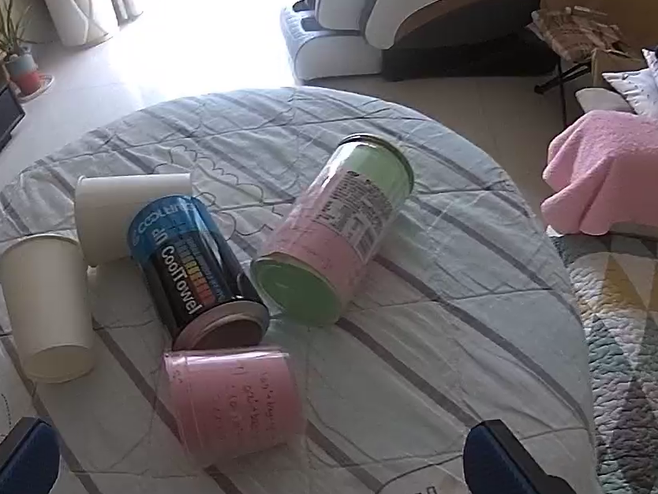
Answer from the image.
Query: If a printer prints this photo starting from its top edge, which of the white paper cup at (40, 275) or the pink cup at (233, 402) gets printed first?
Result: the white paper cup
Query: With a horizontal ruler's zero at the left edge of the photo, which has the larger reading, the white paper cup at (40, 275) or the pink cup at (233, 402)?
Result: the pink cup
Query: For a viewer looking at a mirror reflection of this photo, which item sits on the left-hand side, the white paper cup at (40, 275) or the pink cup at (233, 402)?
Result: the pink cup
